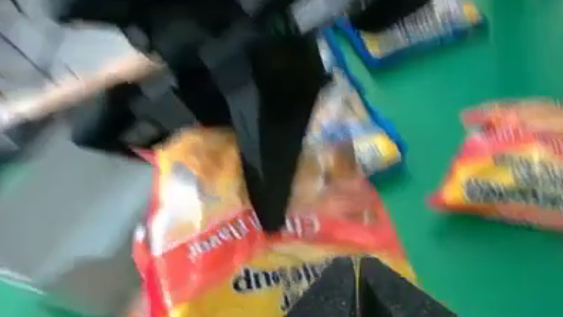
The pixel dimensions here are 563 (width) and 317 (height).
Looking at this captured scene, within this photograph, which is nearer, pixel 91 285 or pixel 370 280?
pixel 370 280

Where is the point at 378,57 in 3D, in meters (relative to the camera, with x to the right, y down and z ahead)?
(0.106, -0.109, 0.504)

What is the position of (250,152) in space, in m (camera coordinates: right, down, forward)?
(-0.012, -0.002, 0.186)

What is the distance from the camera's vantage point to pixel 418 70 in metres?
0.489

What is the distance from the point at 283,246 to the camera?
17.0 centimetres

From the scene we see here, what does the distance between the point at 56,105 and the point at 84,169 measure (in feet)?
0.800

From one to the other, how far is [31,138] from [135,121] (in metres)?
0.462

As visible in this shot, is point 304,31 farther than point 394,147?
No

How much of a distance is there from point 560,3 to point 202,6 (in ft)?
1.492

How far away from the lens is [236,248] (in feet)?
0.545

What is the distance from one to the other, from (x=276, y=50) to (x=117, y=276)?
0.260m

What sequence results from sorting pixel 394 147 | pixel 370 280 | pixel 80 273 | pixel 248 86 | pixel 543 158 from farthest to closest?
pixel 394 147, pixel 80 273, pixel 543 158, pixel 248 86, pixel 370 280

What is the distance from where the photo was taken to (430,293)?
308 millimetres

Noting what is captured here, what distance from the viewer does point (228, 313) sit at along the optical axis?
0.506 feet

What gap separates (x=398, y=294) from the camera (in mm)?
80

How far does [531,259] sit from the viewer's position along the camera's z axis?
300 millimetres

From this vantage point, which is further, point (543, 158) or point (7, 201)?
point (7, 201)

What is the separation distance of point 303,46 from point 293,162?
49mm

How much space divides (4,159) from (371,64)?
48.3 cm

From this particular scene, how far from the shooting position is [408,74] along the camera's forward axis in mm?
488

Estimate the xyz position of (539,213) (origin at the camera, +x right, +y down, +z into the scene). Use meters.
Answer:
(0.179, 0.038, 0.305)

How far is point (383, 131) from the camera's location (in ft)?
1.346

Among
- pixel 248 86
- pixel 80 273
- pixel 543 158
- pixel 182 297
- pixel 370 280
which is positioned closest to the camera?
pixel 370 280
